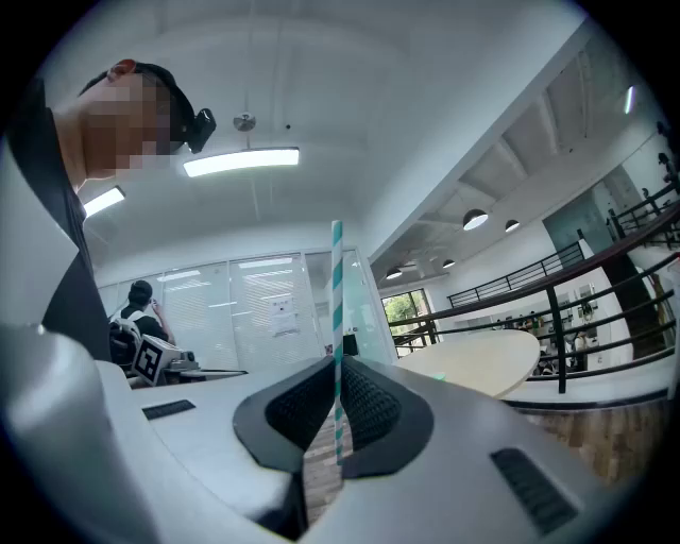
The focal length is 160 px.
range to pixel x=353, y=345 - 3.35 m
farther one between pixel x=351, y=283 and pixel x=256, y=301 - Pixel x=351, y=283
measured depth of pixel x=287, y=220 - 2.60 m
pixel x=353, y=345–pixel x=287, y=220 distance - 2.87 m
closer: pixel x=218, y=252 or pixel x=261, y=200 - Pixel x=218, y=252
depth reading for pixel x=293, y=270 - 2.33 m
